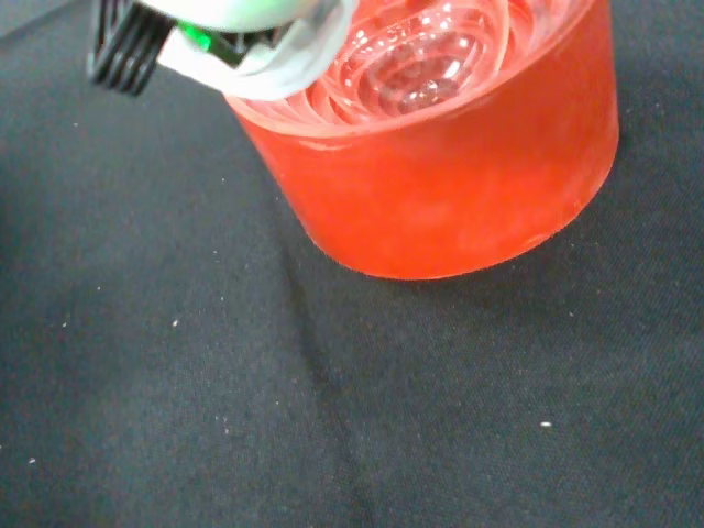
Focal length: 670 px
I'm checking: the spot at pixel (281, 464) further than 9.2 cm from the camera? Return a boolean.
true
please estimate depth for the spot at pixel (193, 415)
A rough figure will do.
about 17 cm
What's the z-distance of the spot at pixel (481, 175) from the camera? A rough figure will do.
about 14 cm
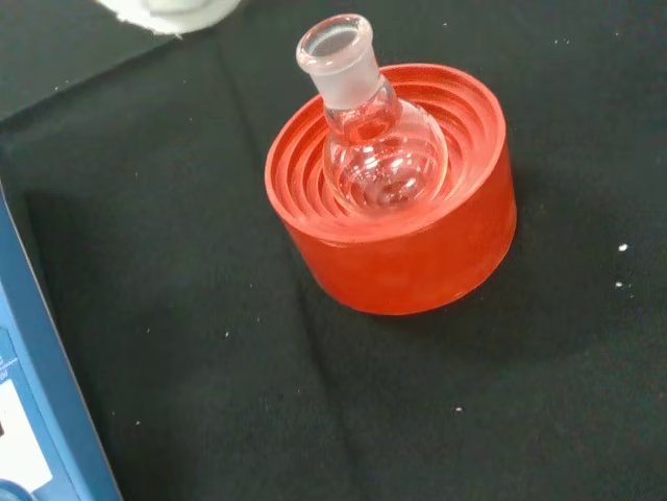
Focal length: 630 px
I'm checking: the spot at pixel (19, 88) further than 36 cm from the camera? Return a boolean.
true
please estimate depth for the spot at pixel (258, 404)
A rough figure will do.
about 25 cm
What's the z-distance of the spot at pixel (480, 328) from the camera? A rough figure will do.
about 24 cm
